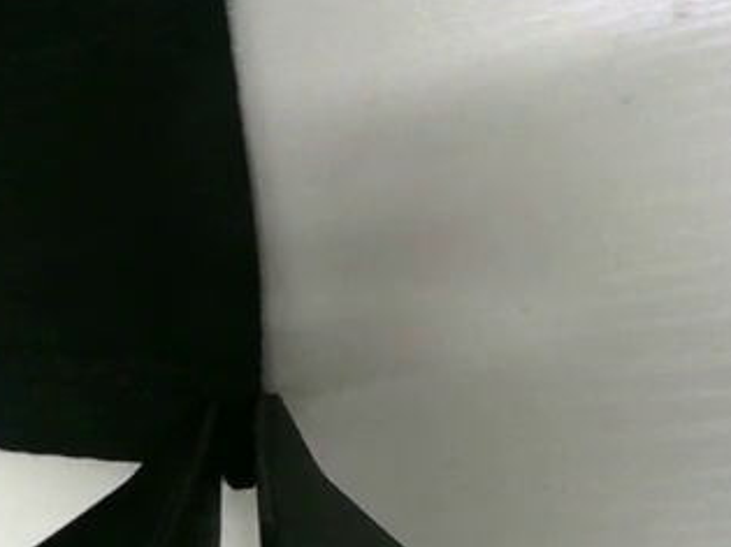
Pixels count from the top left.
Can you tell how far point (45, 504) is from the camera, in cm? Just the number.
17.3

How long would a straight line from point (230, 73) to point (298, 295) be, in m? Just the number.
0.036

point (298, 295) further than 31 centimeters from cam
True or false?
false

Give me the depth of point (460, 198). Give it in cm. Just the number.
13.2

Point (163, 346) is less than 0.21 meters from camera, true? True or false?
true

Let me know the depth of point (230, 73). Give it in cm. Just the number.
13.4

